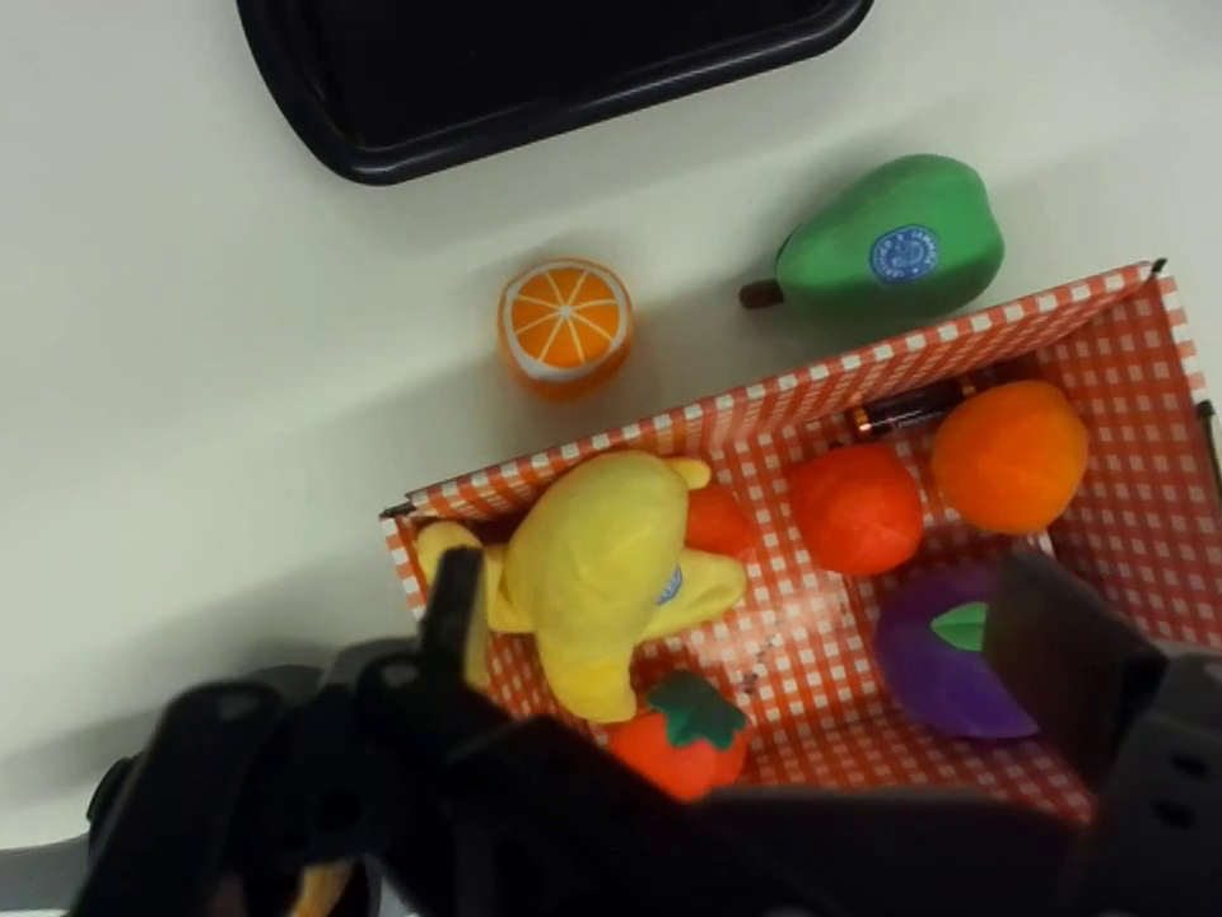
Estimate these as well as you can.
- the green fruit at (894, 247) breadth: 7 cm
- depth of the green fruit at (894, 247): 34 cm
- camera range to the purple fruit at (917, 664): 35 cm
